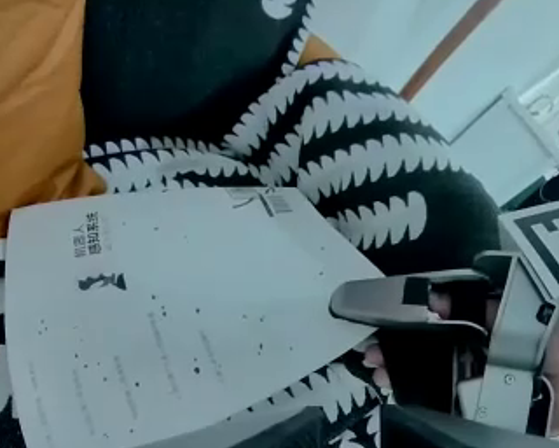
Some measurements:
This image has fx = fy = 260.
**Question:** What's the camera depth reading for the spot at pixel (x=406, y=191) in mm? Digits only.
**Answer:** 235

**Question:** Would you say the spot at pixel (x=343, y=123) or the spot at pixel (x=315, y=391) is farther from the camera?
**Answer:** spot at pixel (x=343, y=123)

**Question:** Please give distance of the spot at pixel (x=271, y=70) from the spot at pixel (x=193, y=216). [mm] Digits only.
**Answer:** 217

